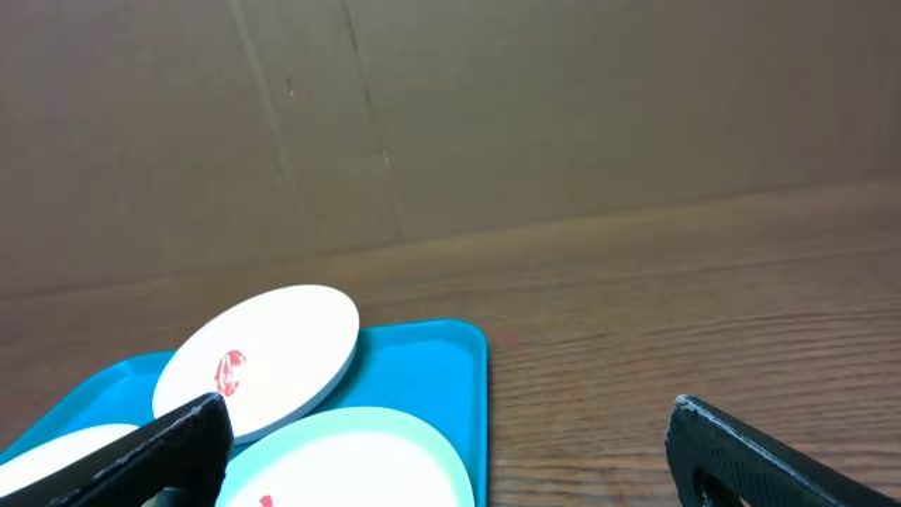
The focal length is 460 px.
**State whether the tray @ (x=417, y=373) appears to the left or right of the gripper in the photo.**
Left.

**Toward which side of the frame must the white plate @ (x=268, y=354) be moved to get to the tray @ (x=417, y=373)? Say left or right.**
Right.

